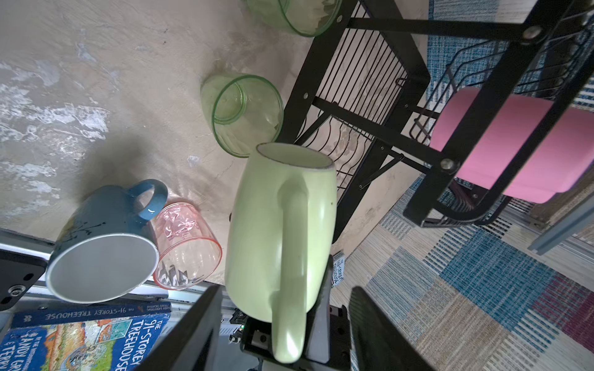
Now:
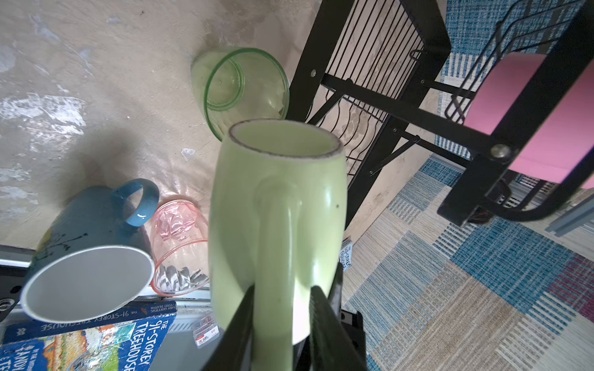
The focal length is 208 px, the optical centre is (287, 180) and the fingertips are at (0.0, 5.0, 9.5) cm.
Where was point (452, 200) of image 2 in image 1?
[413, 204]
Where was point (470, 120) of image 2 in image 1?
[433, 139]
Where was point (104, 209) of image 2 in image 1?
[118, 203]
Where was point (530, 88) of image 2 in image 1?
[468, 116]
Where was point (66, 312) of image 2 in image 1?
[81, 292]
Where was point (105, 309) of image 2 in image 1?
[112, 295]
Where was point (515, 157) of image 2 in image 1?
[458, 169]
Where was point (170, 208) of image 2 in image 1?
[173, 209]
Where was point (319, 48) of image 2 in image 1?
[311, 74]
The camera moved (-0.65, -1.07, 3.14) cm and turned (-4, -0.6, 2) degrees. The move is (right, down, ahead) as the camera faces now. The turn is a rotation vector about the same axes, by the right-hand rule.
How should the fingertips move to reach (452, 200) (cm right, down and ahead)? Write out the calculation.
Match in image 1: (413, 204)
Lens distortion: small
Without the rotation = (413, 204) rotated by (4, 0.6, -2) degrees = (416, 185)
Shift in x = 416 - 452 = -36 px
Pixels from centre = 416 - 287 = 129 px
Depth = (focal length * move right - pixels from centre * move ahead) / shift = (208 * (-0.65) - 129 * 3.14) / (-36) = (-135.2 - 405.06) / (-36) = -540.26 / (-36) = 15.0 cm
Right of the camera = (x - centre x) * depth / focal length = (452 - 287) * 15.0 / 208 = 11.9 cm
Down from the camera = (y - centre y) * depth / focal length = (200 - 180) * 15.0 / 208 = 1.4 cm
Offset = (right, down, depth) - fingertips = (11.9, 1.4, 15.0) - (0.0, 5.0, 9.5) = (11.9, -3.6, 5.5) cm
Between the fingers? no
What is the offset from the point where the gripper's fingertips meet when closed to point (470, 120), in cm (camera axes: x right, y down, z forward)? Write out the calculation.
Match in image 1: (433, 139)
Lens distortion: small
Without the rotation = (433, 139) rotated by (4, 0.6, -2) degrees = (437, 118)
Shift in x = 437 - 470 = -33 px
Pixels from centre = 437 - 287 = 150 px
Depth = (focal length * move right - pixels from centre * move ahead) / shift = (208 * (-0.65) - 150 * 3.14) / (-33) = (-135.2 - 471) / (-33) = -606.2 / (-33) = 18.4 cm
Right of the camera: about 16.3 cm
Down from the camera: about -5.0 cm
Offset = (right, down, depth) - fingertips = (16.3, -5.0, 18.4) - (0.0, 5.0, 9.5) = (16.3, -10.0, 8.9) cm
Between the fingers? no
